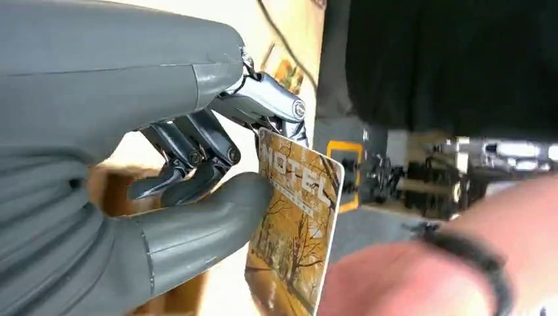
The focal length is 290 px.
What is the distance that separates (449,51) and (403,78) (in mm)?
68

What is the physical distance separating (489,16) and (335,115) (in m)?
0.250

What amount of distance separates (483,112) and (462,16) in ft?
0.416

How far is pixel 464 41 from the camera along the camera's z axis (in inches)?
14.42

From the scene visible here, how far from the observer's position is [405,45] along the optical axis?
419 mm

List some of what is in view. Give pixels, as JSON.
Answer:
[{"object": "card", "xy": [296, 220]}]

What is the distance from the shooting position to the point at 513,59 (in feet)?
1.098

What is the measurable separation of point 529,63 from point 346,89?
239mm

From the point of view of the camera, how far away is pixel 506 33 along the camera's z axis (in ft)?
1.106

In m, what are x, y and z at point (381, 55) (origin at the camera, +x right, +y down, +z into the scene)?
(0.161, -0.162, 0.443)

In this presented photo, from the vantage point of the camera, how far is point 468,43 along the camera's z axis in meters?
0.363

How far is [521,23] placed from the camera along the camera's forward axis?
32.7 cm

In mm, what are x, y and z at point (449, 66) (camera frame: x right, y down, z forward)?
(231, -126, 382)

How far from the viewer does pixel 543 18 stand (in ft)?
1.026

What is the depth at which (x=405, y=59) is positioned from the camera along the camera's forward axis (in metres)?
0.420
